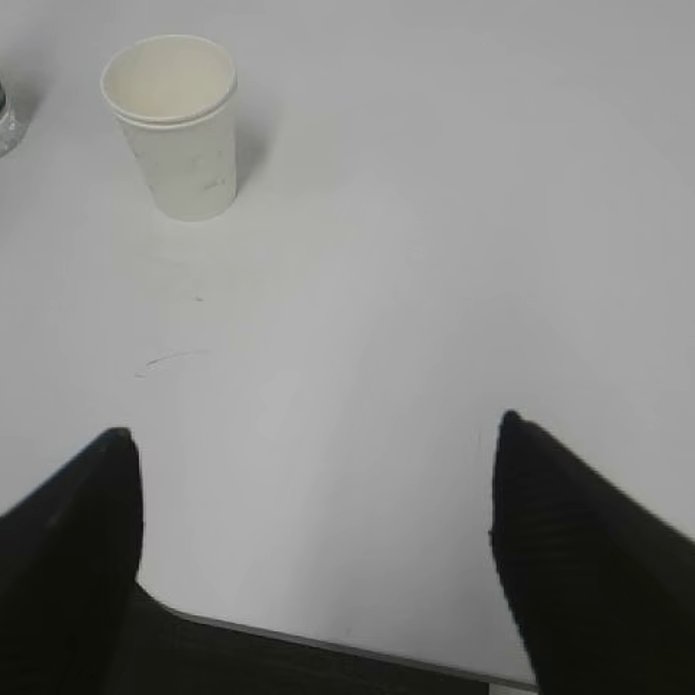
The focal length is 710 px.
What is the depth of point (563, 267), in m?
0.428
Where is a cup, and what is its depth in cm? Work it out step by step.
Position in the image: (178, 126)
Opposite edges: (132, 150), (233, 100)
Size in pixels = √((233 - 132)² + (150 - 100)²) = 113 px
Actual size ≈ 6.2 cm
Distance = focal length × actual size / size in pixels = 710 × 6.2 / 113 = 39.0 cm
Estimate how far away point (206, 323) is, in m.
0.406
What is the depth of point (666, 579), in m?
0.074
